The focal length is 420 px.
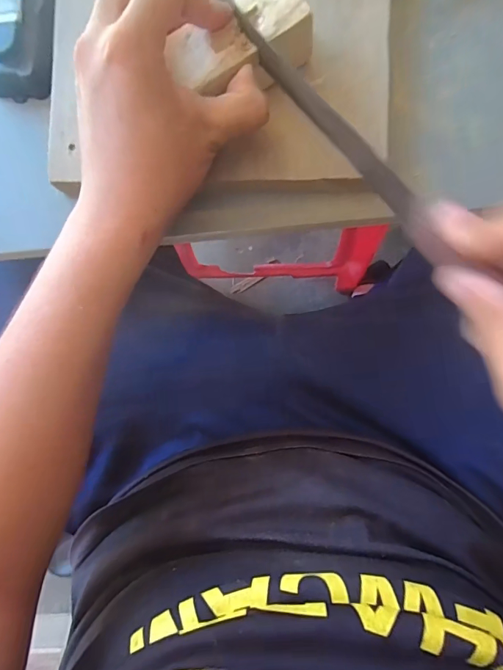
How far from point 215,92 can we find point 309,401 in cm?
22.6

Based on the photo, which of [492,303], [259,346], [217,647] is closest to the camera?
[492,303]

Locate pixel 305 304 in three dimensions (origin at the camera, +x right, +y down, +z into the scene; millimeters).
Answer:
(96, -54, 753)

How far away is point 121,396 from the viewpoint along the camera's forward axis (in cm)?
33.5

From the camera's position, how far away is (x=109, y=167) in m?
0.218

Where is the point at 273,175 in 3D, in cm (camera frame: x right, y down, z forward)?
(1.3, -10.1, 26.8)

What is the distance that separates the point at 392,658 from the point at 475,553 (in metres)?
0.123

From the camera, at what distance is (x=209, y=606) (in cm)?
21.9

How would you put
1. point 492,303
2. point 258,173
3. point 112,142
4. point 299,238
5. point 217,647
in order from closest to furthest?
point 492,303, point 217,647, point 112,142, point 258,173, point 299,238

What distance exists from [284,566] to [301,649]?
0.049 m

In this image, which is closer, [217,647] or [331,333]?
[217,647]

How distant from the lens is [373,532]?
266 millimetres

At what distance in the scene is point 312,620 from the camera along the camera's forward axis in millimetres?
201

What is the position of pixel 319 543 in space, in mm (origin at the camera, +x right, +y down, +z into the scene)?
(41, 129, 256)

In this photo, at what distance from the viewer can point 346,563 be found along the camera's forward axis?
24.1cm

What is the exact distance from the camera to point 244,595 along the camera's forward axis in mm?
221

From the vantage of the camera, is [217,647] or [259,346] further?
[259,346]

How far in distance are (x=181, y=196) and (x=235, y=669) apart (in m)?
0.235

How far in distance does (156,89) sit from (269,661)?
0.895 feet

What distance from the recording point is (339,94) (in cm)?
26.8

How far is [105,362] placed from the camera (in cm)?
25.6

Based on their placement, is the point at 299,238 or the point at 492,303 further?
the point at 299,238
